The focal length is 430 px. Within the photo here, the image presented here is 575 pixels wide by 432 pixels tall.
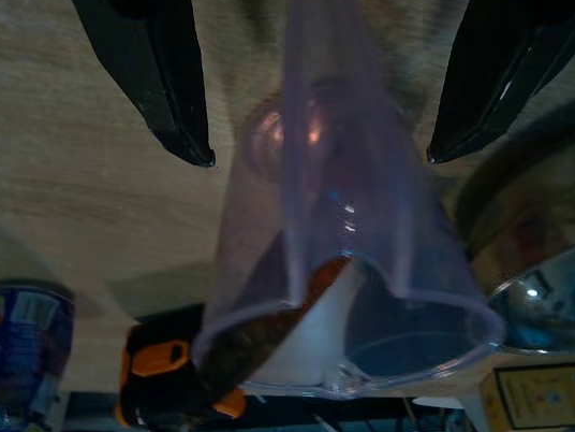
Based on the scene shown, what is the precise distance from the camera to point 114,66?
0.243ft

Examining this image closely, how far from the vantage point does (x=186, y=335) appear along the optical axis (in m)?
0.316

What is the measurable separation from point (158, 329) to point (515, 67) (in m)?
0.312

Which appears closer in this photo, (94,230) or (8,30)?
(8,30)

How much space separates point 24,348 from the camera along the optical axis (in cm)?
27.1

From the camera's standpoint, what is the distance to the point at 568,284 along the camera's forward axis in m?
0.234

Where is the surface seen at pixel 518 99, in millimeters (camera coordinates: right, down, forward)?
(43, -22, 80)

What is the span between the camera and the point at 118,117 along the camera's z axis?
0.582ft

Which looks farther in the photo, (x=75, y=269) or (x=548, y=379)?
(x=548, y=379)

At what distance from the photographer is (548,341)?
0.240 metres

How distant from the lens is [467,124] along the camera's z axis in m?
0.093

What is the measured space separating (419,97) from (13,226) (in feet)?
0.736

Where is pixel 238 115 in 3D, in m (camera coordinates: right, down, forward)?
(-0.020, -0.042, 0.179)

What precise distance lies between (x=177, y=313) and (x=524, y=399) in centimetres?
41.2

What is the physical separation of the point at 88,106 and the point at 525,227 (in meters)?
0.180

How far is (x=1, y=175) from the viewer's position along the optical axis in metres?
0.205

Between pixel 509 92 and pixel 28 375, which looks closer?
pixel 509 92

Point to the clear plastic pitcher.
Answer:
(340,252)
